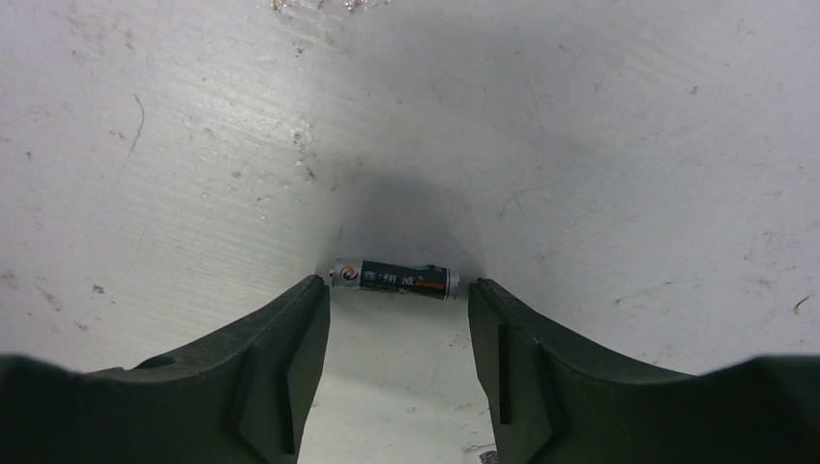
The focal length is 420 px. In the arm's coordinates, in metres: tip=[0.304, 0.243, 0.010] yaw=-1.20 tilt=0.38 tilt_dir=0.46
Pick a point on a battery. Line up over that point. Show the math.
Battery: at (428, 280)
Spot straight below the gripper: (398, 282)
Error right in the picture ~ 0.011 m
Error up in the picture ~ 0.004 m
Picture right, in the arm's axes = (cos(yaw), sin(yaw)) = (cos(-1.20), sin(-1.20)) = (0.362, -0.932)
Picture up, in the arm's axes = (-sin(yaw), cos(yaw)) = (0.932, 0.362)
Move = error right * picture right + error up * picture up = 0.011 * (0.362, -0.932) + 0.004 * (0.932, 0.362) = (0.008, -0.009) m
New position = tip + move = (0.304, 0.243) + (0.008, -0.009) = (0.312, 0.234) m
Distance to move = sqrt(0.008**2 + (-0.009)**2) = 0.012 m
Already lined up (within 0.02 m)? 0.012 < 0.02, so yes
